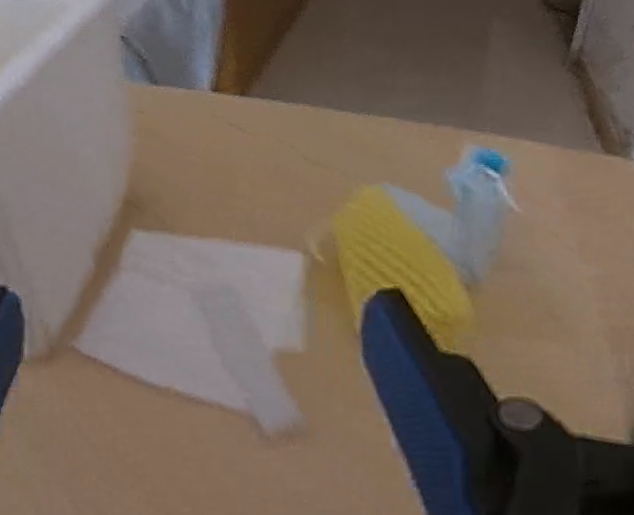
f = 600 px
- How far does pixel [593, 389] lie from the point of view of this shot?
- Its depth is about 33 centimetres.
- Is it more than 60 centimetres from the camera to the paper seen at [200, 314]?
- no
- If I'm looking through this camera, how far away is pixel [314, 6]?
- 256 centimetres, roughly.
- distance from pixel [233, 177] to the paper seen at [200, 314]?
- Approximately 14 centimetres.
- Determine whether pixel [394, 216] is positioned at a distance of less than 70 centimetres from the camera.
- yes
- Who's closer to the camera, pixel [83, 410] or pixel [233, 177]?
- Pixel [83, 410] is closer to the camera.
- Depth to pixel [598, 398], please.
- Its depth is about 32 centimetres.
